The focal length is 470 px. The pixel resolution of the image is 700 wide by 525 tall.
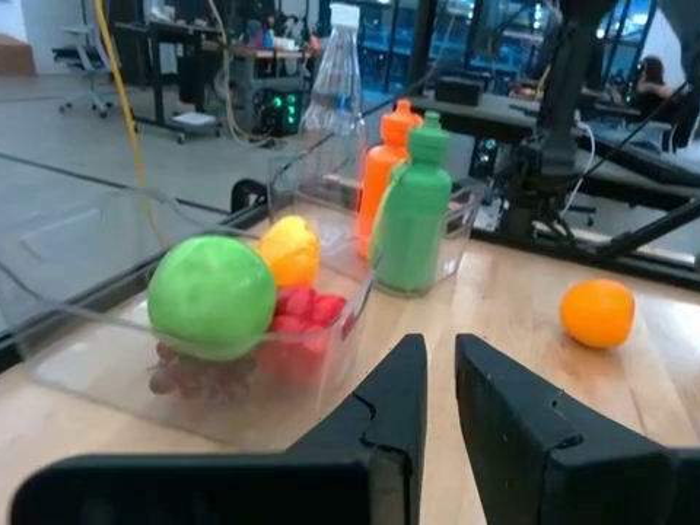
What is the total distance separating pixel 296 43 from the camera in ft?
15.774

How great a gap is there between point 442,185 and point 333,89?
16.8 cm

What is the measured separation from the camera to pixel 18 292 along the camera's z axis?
0.328 metres

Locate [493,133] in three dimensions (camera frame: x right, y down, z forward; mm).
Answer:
(346, -309, 1108)

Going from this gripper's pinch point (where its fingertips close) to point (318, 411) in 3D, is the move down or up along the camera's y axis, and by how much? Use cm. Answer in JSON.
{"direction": "down", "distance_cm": 8.9}

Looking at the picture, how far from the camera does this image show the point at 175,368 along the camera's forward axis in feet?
1.033

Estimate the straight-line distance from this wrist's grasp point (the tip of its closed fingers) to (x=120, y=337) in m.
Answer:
0.265

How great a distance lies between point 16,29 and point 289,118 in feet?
9.576

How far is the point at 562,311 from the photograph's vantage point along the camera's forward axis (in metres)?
0.487

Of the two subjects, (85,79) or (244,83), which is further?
(85,79)

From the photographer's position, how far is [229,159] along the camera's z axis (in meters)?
3.995

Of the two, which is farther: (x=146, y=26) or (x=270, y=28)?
(x=270, y=28)

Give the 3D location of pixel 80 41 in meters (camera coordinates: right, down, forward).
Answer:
(-2.775, -2.292, 5.169)

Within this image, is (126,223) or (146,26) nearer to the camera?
(126,223)

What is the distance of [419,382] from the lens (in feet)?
0.261

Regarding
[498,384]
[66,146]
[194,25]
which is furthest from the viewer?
[194,25]

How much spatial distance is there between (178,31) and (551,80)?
431.6 centimetres

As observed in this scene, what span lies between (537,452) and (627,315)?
0.476 metres

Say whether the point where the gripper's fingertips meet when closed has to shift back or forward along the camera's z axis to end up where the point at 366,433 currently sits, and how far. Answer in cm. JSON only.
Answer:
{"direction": "back", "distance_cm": 4.6}

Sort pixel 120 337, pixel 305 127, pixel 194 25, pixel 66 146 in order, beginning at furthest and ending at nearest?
1. pixel 194 25
2. pixel 66 146
3. pixel 305 127
4. pixel 120 337

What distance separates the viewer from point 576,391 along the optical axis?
415 mm

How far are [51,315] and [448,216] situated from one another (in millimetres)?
378

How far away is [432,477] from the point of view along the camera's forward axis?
12.55 inches

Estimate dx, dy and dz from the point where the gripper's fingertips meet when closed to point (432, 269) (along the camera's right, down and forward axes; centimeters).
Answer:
(7.7, -1.2, 44.2)

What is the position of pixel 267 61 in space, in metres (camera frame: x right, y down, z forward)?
(-0.782, -1.930, 4.650)

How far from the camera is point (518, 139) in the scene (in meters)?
1.093

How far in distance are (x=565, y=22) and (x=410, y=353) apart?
66.0cm
